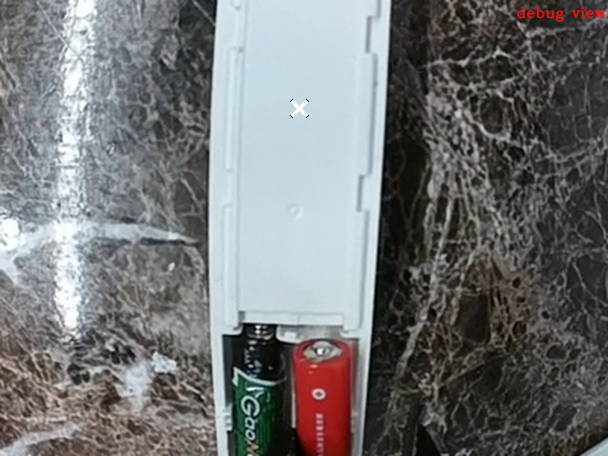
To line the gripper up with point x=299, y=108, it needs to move 8 mm to the left.
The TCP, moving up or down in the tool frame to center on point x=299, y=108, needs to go 62 mm up.
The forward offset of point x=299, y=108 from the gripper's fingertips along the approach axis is 18 mm.
